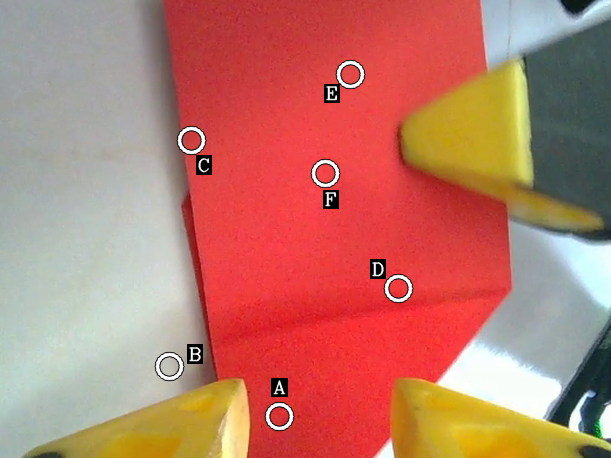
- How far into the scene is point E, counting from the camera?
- around 14.1 cm
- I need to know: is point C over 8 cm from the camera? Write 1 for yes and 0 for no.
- 1
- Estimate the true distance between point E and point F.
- around 3.1 cm
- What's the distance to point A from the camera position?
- around 14.3 cm
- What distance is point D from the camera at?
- around 14.9 cm
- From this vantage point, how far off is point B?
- around 13.9 cm
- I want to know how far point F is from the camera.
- around 14.2 cm
